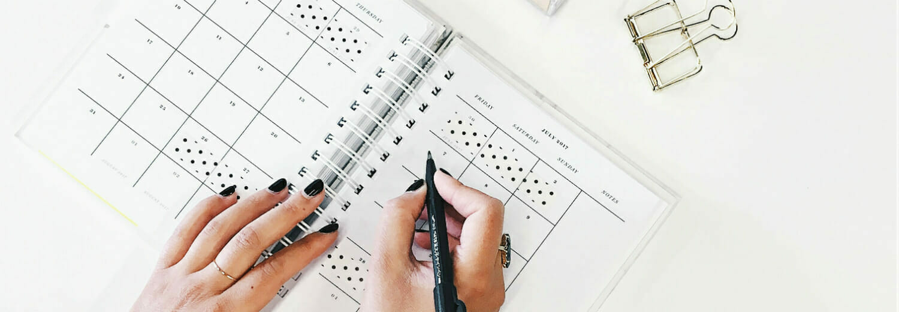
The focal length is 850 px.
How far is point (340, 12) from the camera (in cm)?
52.0
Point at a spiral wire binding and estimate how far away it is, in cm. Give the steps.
Pixel: (368, 137)
Endpoints: (267, 257), (442, 30)
Size in pixels = √((442 − 267)² + (257 − 30)²) = 287 px
Real size ≈ 17.0 cm
Distance from the camera = focal length × real size ÷ size in pixels = 850 × 17.0 ÷ 287 = 50.3 cm
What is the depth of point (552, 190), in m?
0.510
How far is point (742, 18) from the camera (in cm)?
52.8
